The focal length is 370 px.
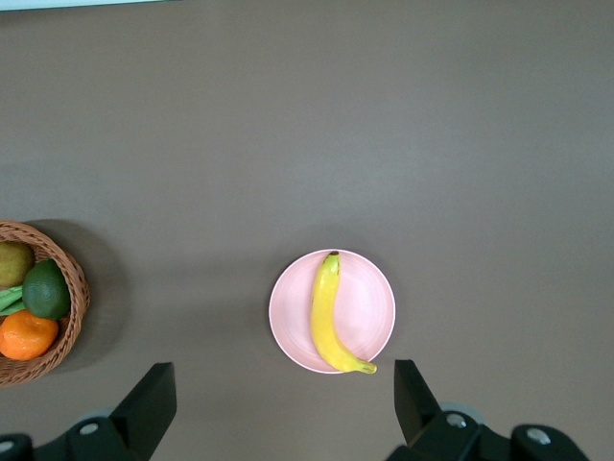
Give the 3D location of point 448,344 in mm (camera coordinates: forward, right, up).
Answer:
(604, 227, -183)

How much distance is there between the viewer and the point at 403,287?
59.8cm

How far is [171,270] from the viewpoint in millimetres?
598

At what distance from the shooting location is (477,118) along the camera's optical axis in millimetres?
584

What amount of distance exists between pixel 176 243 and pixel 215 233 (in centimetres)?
6.6

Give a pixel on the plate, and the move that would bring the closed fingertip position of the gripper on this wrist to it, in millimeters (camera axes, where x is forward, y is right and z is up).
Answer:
[370, 303], offset (428, 109, -55)

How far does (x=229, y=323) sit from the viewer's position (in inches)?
23.74

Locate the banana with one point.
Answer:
(330,315)

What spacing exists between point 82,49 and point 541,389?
3.029 feet

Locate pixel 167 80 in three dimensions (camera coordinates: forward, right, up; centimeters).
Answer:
(58.1, -22.4, 23.9)

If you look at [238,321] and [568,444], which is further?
[238,321]

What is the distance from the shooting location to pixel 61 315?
0.549 m

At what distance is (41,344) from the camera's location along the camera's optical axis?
537mm

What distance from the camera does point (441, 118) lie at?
0.584 m

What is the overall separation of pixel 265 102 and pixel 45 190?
0.380 m

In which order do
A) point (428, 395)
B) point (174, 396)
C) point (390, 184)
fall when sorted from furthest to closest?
1. point (390, 184)
2. point (174, 396)
3. point (428, 395)

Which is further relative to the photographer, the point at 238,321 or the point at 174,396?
the point at 238,321

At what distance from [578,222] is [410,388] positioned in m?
0.619

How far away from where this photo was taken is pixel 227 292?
0.600 m
